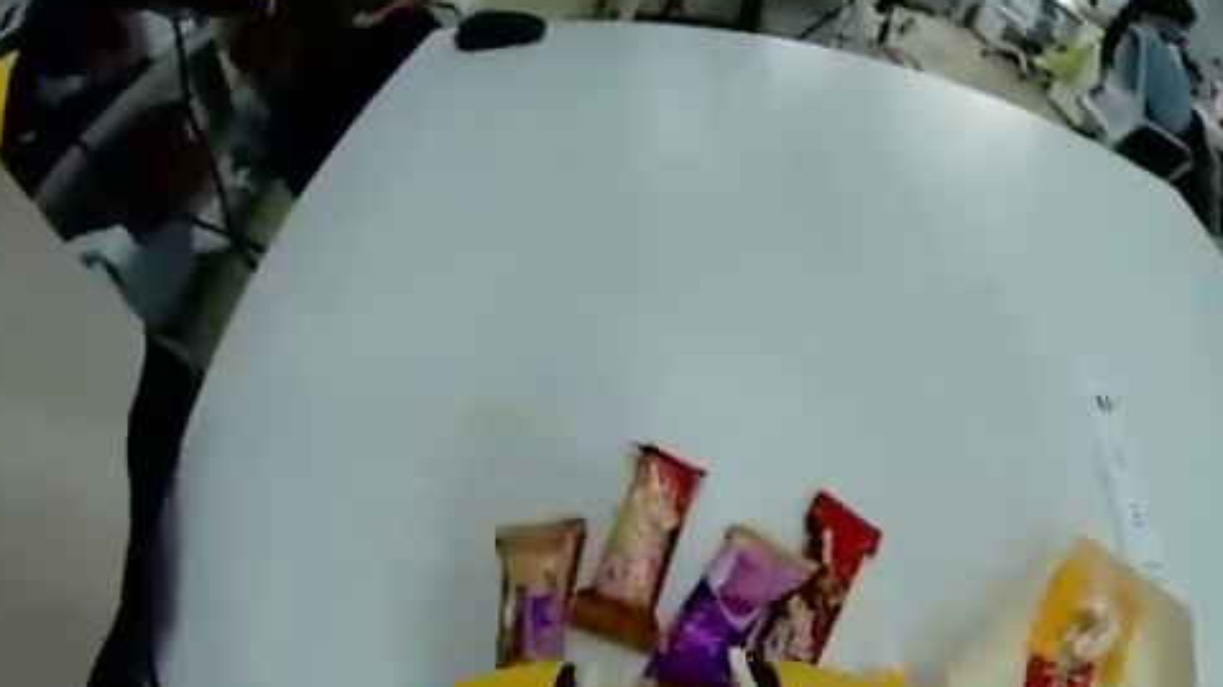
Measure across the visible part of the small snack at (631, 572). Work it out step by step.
Actual size ≈ 7.9 cm
Opposite edges: (608, 636), (675, 459)
Apparent size = sqrt((675 - 608)^2 + (636 - 459)^2) = 189 px
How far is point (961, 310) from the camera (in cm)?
31.6
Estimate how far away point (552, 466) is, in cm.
24.0
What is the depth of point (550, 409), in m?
0.253
